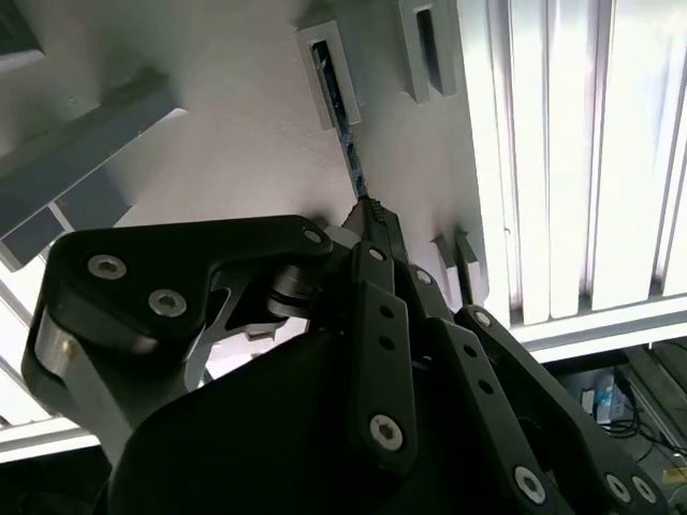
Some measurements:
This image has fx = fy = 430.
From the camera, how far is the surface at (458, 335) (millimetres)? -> I'd estimate 101 mm.
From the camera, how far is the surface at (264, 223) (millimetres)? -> I'd estimate 112 mm.
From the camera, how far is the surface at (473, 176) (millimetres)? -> I'd estimate 195 mm.
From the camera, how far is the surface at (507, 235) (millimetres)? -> I'd estimate 220 mm.
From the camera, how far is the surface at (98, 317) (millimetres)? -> I'd estimate 71 mm.
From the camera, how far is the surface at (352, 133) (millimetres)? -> I'd estimate 182 mm.
